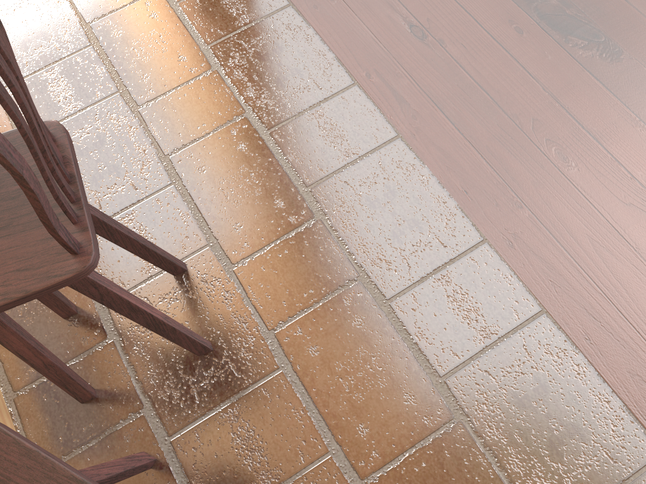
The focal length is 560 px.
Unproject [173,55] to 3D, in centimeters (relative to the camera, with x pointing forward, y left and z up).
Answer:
(235, 63, 78)

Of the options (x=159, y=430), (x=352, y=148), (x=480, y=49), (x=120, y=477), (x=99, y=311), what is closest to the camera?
(x=120, y=477)

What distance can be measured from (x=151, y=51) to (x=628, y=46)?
1945 millimetres

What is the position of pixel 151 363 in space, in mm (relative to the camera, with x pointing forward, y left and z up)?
(1840, 563, -399)

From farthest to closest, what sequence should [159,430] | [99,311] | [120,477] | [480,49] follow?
[480,49]
[99,311]
[159,430]
[120,477]

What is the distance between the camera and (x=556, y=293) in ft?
6.05

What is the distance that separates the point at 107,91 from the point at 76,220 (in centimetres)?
141

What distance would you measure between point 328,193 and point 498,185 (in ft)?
2.00

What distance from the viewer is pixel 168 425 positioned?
1758mm

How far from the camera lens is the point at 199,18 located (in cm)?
243

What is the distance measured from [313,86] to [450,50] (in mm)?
578

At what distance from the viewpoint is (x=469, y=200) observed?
1999 mm

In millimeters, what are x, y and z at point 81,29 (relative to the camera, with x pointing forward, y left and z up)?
(2446, 1058, 928)

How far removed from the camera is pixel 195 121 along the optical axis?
7.25 ft

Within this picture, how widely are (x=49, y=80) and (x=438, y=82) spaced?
1.61m

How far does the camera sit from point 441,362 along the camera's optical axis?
1781mm

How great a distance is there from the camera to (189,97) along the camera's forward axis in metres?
2.26

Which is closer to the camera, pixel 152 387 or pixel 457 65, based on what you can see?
pixel 152 387

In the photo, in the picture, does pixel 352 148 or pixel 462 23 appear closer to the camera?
pixel 352 148

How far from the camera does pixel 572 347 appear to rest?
5.81 feet

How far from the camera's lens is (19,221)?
1.10m

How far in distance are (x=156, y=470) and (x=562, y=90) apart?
1.98 metres

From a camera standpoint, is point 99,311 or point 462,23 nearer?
point 99,311
